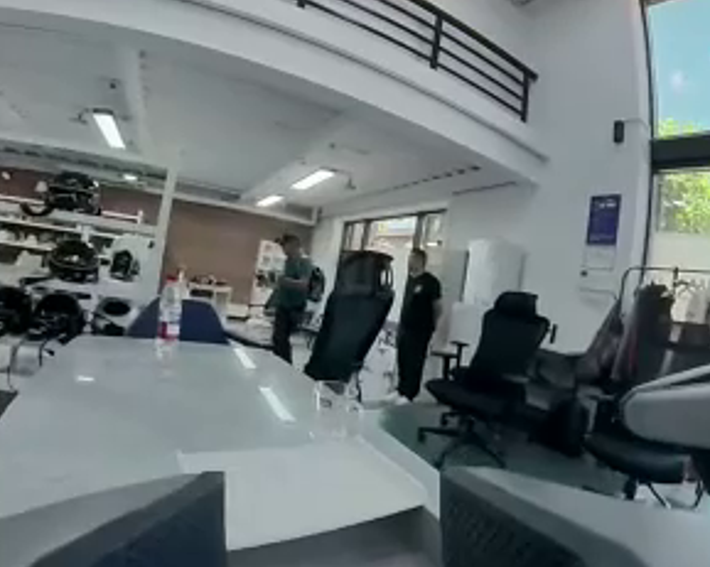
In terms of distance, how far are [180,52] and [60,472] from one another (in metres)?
2.635

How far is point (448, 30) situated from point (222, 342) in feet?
11.171

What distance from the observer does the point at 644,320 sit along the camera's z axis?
234.7 cm

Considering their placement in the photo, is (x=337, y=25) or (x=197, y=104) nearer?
(x=337, y=25)

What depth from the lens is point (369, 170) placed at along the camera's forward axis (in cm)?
469.5

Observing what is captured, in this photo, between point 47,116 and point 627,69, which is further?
point 47,116

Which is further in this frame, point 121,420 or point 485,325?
point 485,325

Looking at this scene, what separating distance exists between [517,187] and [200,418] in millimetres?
3977

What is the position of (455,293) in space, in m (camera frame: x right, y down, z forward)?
(1.076, 0.102, 3.893)

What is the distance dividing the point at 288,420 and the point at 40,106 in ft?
15.847

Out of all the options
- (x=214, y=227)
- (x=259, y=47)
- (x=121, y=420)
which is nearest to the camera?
(x=121, y=420)

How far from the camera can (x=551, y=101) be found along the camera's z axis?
11.313 feet

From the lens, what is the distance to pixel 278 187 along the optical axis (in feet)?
15.789

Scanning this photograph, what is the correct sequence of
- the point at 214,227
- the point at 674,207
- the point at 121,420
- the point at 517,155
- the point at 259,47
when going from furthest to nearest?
the point at 214,227 > the point at 517,155 > the point at 674,207 > the point at 259,47 > the point at 121,420

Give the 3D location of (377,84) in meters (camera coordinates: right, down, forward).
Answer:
(0.172, -1.486, 2.589)

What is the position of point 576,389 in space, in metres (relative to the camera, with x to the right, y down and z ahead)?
(1.805, 0.847, 2.718)

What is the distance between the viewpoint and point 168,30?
75.08 inches

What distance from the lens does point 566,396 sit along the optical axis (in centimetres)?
268.6

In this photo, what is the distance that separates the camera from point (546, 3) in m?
3.496

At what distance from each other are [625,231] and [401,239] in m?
2.974

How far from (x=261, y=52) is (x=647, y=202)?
3.283 meters

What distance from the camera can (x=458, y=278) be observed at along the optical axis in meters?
3.906

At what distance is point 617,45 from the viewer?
2.801m
